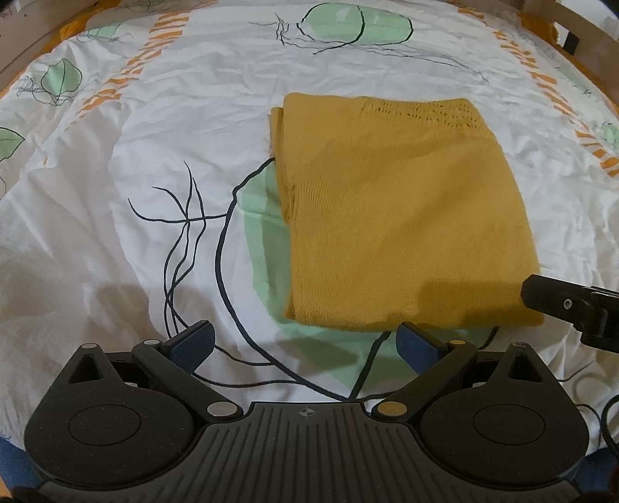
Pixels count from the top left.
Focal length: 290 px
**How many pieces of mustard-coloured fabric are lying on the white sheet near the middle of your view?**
There is one piece of mustard-coloured fabric.

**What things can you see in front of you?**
A folded mustard cloth, a patterned white sheet, gripper parts

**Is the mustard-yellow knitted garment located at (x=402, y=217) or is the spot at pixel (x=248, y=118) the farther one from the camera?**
the spot at pixel (x=248, y=118)

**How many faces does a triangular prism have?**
A triangular prism has five faces.

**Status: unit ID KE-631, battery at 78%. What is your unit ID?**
My unit ID is KE-631.

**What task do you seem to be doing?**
Folding a piece of clothing

